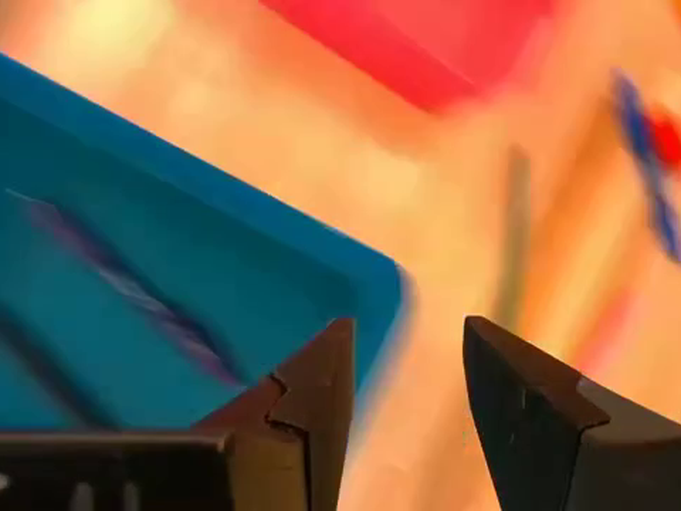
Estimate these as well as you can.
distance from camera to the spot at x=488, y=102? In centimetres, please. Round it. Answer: About 29 cm from the camera.
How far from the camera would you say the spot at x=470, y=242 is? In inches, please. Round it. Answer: 11 in from the camera.
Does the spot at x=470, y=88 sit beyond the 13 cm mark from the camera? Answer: Yes.
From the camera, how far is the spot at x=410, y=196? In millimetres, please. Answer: It's roughly 276 mm from the lens.
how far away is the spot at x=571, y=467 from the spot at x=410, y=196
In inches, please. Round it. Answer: Just about 9 in.
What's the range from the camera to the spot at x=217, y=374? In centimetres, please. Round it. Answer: I'd say 25 cm.
